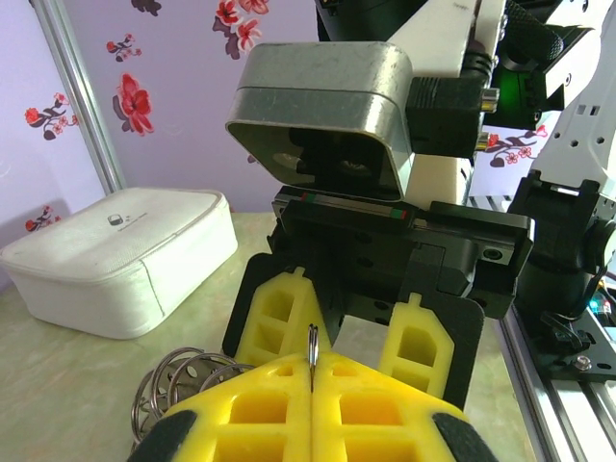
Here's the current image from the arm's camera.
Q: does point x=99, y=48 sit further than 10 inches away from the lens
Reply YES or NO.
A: YES
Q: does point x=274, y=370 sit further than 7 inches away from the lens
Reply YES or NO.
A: NO
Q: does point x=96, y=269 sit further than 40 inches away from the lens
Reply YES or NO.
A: NO
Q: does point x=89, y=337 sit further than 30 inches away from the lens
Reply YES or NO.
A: NO
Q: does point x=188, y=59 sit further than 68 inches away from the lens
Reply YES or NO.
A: NO
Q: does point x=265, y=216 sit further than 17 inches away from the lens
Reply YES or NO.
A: YES
